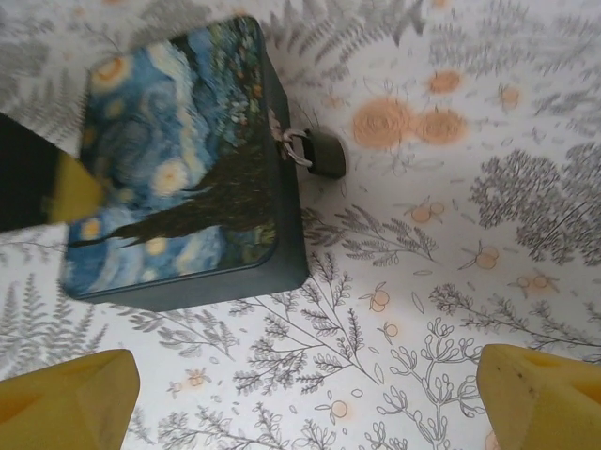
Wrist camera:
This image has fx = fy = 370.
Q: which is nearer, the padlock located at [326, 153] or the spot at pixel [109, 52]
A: the padlock located at [326, 153]
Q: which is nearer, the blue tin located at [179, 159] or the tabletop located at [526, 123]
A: the blue tin
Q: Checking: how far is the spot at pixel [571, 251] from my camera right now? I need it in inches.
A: 8.2 inches
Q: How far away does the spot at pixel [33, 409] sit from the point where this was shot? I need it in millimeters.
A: 64 millimeters
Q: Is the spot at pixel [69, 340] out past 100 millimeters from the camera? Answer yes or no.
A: yes
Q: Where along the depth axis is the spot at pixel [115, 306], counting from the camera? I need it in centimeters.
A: 27.6 centimeters
